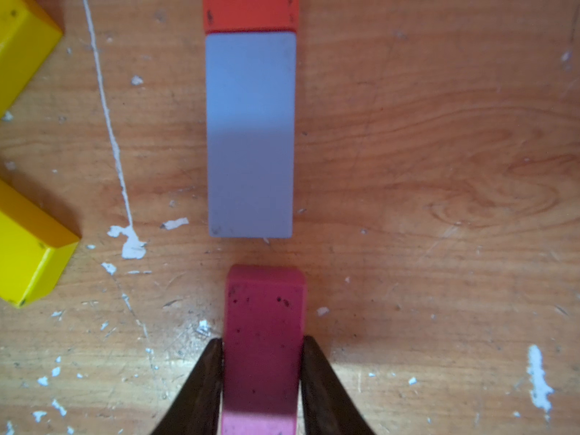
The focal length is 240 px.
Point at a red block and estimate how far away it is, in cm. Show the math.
Position in the image: (266, 292)
Endpoints: (224, 349), (301, 353)
Size in the image = sqrt((301 - 224)^2 + (353 - 349)^2) = 77 px
Physical size ≈ 2.8 cm
Depth = focal length * physical size / size in the image = 240 * 2.8 / 77 = 8.7 cm
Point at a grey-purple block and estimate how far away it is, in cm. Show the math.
Position in the image: (249, 61)
Endpoints: (207, 135), (293, 135)
Size in the image = 293 - 207 = 86 px
Physical size ≈ 2.9 cm
Depth = focal length * physical size / size in the image = 240 * 2.9 / 86 = 8.1 cm
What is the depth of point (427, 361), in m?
0.102
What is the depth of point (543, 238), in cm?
9.3
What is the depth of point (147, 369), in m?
0.110
